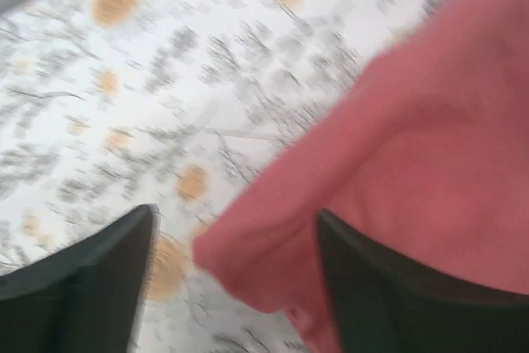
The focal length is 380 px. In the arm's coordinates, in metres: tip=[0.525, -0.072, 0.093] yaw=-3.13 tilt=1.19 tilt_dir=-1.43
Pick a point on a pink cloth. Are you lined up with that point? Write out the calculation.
Pink cloth: at (434, 157)
Spot straight below the gripper: (249, 224)
Gap right in the picture ≈ 0.080 m
Gap up in the picture ≈ 0.025 m
Picture right, in the arm's axes = (cos(yaw), sin(yaw)) = (cos(-3.13), sin(-3.13)) = (-1.000, -0.012)
Picture up, in the arm's axes = (-sin(yaw), cos(yaw)) = (0.012, -1.000)
Move = gap right × picture right + gap up × picture up = 0.080 × (-1.000, -0.012) + 0.025 × (0.012, -1.000) = (-0.080, -0.026) m
New position = tip + move = (0.525, -0.072) + (-0.080, -0.026) = (0.445, -0.098) m
Length of the move = √((-0.080)² + (-0.026)²) = 0.084 m
Lined up (within 0.02 m)? 0.084 ≥ 0.02, so no
